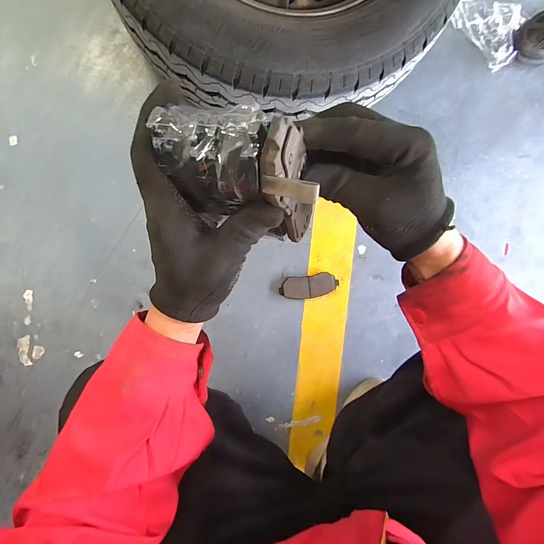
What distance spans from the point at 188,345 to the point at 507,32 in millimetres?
922

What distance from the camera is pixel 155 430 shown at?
0.255 metres

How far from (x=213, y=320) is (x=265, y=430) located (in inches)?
10.86

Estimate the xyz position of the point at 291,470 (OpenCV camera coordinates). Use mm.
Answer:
(30, 297, 453)

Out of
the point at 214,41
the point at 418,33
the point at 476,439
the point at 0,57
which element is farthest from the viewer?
the point at 0,57

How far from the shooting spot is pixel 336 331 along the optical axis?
69.1 centimetres

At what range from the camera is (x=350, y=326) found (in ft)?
2.263

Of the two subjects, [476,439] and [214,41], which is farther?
[214,41]

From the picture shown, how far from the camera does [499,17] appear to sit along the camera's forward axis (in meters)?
0.660

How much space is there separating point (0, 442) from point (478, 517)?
0.836 meters

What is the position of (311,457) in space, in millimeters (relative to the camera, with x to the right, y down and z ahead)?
(89, 421, 686)

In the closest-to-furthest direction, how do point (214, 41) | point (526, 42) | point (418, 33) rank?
1. point (214, 41)
2. point (418, 33)
3. point (526, 42)

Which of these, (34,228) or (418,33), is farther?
(34,228)

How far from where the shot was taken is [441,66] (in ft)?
2.292

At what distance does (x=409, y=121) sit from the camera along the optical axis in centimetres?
71.0

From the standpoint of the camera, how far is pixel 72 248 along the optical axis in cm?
62.0

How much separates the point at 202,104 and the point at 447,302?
0.523 meters

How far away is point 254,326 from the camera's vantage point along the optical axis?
2.189ft

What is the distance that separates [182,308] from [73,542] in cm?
19.7

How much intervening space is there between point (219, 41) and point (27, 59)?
0.435 m

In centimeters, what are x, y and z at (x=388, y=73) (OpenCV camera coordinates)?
(18.8, -32.0, 48.9)

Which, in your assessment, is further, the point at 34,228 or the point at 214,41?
the point at 34,228

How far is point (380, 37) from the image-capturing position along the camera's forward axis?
1.492 ft
